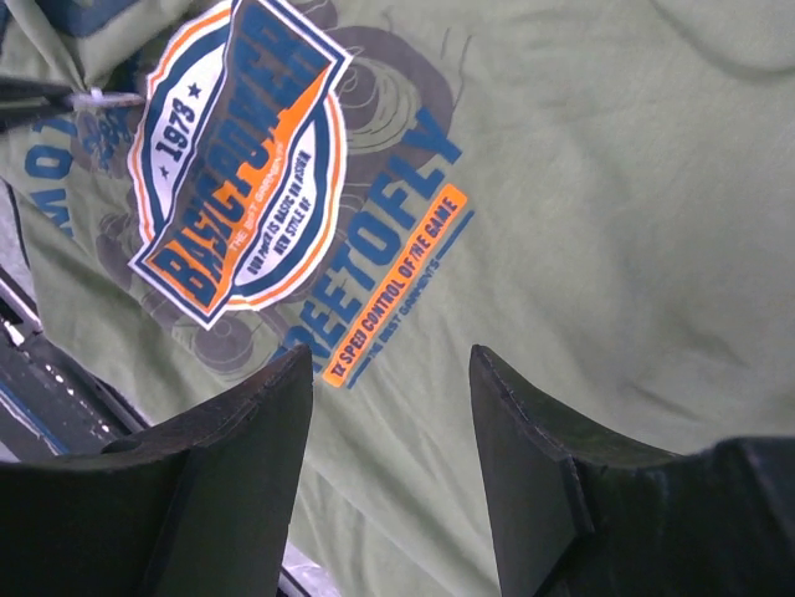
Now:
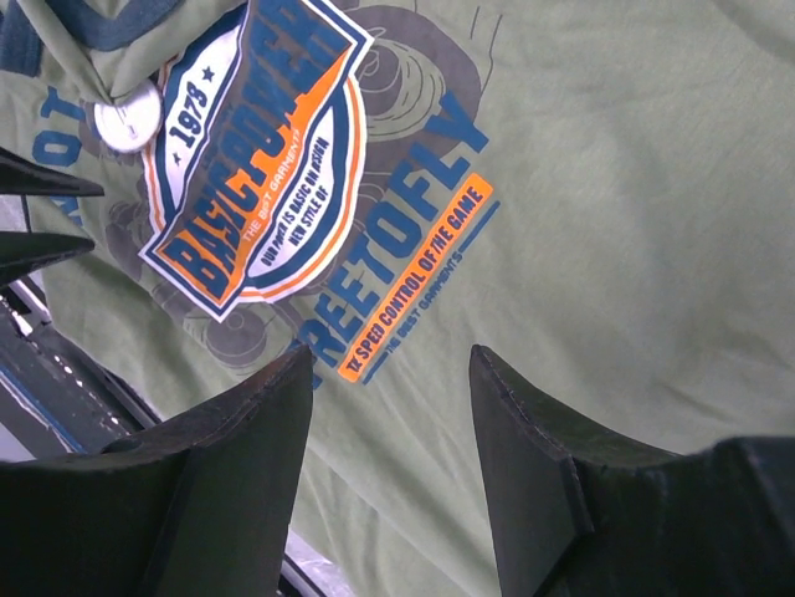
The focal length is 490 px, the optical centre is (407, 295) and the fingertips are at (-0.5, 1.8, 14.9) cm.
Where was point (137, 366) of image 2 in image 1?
[127, 373]
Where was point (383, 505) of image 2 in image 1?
[368, 507]
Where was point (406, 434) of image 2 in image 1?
[390, 437]
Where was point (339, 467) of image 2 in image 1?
[325, 469]
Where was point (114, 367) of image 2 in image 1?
[105, 375]
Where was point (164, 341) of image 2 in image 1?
[154, 348]
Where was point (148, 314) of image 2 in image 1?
[137, 322]
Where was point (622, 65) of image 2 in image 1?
[585, 81]
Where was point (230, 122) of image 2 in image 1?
[217, 136]
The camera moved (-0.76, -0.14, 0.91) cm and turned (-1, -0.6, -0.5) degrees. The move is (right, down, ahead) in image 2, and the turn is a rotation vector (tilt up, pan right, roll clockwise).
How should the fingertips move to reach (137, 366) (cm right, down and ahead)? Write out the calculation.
Same point in image 1: (127, 373)
Lens distortion: small
Without the rotation = (127, 373) rotated by (1, 0.6, 0.5) degrees = (134, 361)
Shift in y = 361 - 366 = -5 px, too small to triangulate
Depth: about 29.8 cm
Right of the camera: about -16.6 cm
Down from the camera: about 4.3 cm
Offset = (right, down, depth) - fingertips = (-16.6, 4.3, 29.8) - (-0.5, 1.8, 14.9) = (-16.1, 2.5, 14.9) cm
If I closed now, would that point be between the fingertips? no
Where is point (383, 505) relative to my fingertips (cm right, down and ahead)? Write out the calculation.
Same point in image 1: (368, 507)
Lens distortion: small, but there's too little parallax to triangulate reliably
Depth: about 28.3 cm
Right of the camera = (x - centre x) * depth / focal length = (383 - 407) * 28.3 / 490 = -1.4 cm
Down from the camera = (y - centre y) * depth / focal length = (505 - 295) * 28.3 / 490 = 12.1 cm
Offset = (right, down, depth) - fingertips = (-1.4, 12.1, 28.3) - (-0.5, 1.8, 14.9) = (-0.9, 10.3, 13.4) cm
If I closed now, would that point be between the fingertips? no
